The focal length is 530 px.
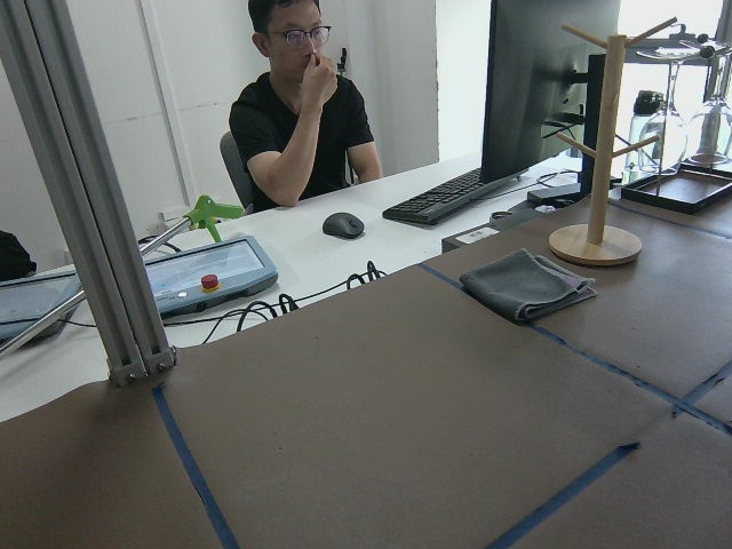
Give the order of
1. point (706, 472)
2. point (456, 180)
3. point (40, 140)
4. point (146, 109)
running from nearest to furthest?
point (706, 472) → point (40, 140) → point (456, 180) → point (146, 109)

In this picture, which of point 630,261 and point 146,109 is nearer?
point 630,261

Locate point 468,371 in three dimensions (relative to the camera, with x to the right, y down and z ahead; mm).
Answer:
(108, 99, 566)

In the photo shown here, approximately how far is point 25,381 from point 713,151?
128.4cm

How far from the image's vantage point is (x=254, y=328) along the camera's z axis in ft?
2.21

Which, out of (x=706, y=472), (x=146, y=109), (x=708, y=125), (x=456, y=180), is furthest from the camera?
(x=146, y=109)

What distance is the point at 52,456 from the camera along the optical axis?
1.633ft

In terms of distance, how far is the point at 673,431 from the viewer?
1.532ft

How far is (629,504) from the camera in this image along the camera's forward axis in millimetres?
404

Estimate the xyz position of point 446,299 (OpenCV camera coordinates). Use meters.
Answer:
(0.106, 0.029, 0.706)

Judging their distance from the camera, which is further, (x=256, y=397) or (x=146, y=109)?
(x=146, y=109)

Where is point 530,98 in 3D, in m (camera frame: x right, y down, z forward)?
(0.310, -0.339, 1.008)

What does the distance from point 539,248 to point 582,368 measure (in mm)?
299

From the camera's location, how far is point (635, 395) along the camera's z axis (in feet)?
1.68

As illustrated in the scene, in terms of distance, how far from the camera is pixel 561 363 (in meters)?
0.56

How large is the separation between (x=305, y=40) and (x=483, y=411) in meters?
1.13

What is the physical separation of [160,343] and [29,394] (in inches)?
12.29

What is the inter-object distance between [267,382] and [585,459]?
32.0cm

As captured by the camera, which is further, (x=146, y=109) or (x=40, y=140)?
(x=146, y=109)

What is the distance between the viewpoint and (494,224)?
1.01 metres

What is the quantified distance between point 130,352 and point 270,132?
99.8 cm

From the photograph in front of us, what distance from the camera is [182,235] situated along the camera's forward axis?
3.983 feet

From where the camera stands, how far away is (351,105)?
1.58 metres
